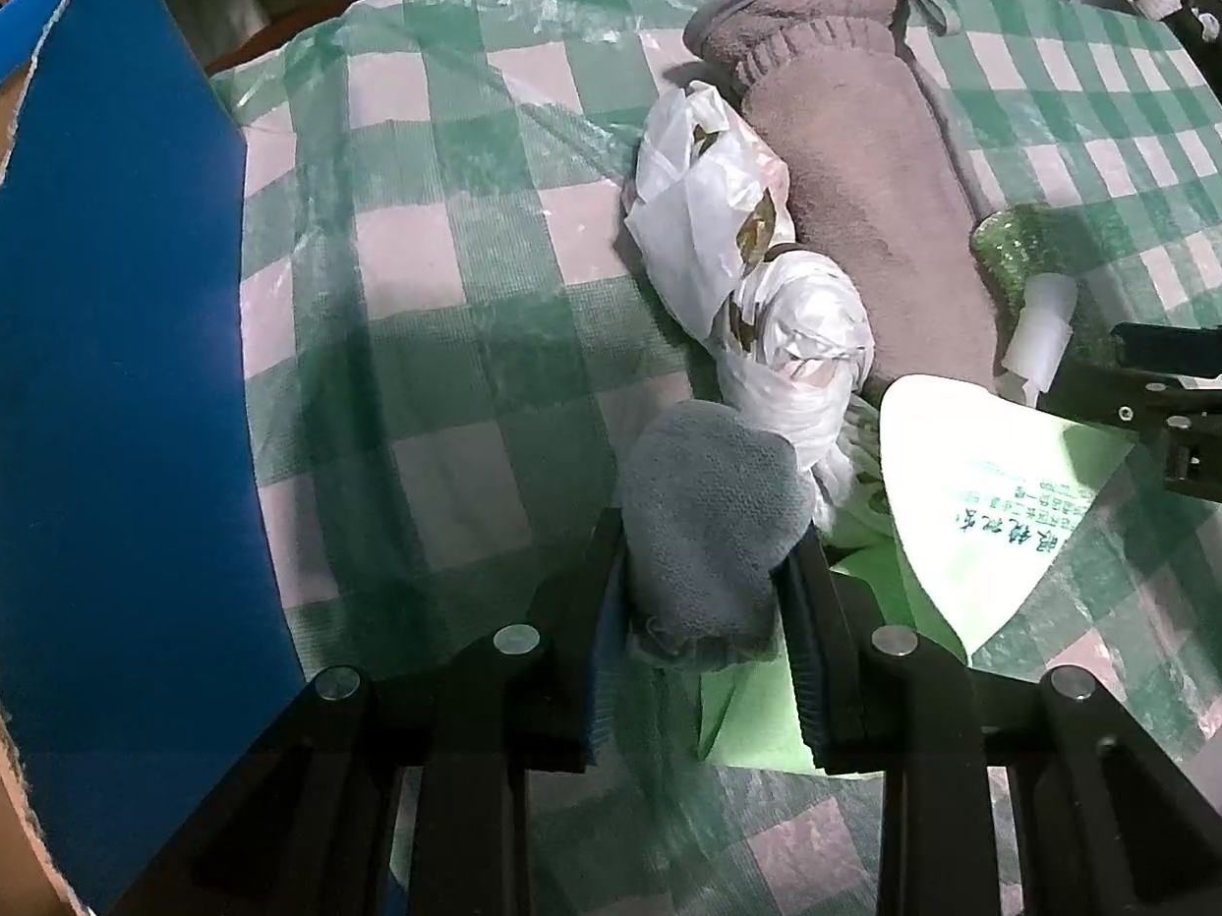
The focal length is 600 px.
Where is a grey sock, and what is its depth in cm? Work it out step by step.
Location: (713, 494)
Edges: (627, 541), (808, 525)
Span in the image = √((808 − 627)² + (541 − 525)²) = 182 px
True span ≈ 3.2 cm
Depth = focal length × true span / span in the image = 600 × 3.2 / 182 = 10.5 cm
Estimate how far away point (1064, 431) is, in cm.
16.1
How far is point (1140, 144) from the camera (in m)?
0.287
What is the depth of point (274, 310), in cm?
15.0
